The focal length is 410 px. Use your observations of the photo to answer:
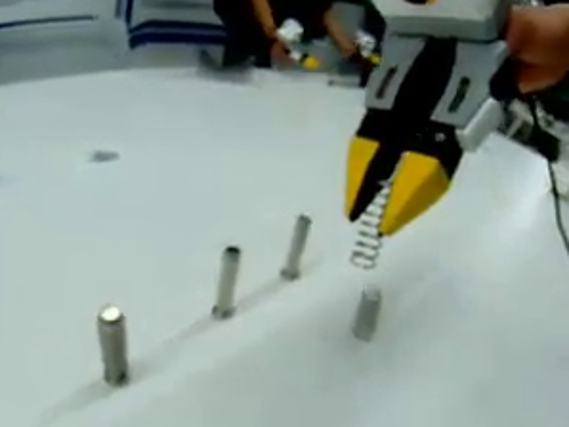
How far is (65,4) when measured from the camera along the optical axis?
1677 millimetres

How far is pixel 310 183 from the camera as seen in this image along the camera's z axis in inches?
21.41

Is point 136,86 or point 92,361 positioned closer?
point 92,361

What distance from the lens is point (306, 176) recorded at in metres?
0.561

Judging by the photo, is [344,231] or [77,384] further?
[344,231]

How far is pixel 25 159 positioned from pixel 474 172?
0.851 meters

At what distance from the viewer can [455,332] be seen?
0.330m

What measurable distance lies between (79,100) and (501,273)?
787mm

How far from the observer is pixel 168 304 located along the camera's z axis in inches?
11.30

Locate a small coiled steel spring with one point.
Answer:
[363,241]

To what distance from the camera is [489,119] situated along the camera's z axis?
0.194 metres

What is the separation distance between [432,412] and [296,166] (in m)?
0.407

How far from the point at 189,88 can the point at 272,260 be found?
2.236 feet

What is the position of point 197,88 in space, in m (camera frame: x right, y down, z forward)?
(-0.203, -0.306, 0.934)

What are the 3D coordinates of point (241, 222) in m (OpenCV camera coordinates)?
(-0.044, 0.009, 0.416)

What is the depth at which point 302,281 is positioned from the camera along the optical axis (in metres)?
0.348

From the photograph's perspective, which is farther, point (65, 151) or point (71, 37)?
point (71, 37)

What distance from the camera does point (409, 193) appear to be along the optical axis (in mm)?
198
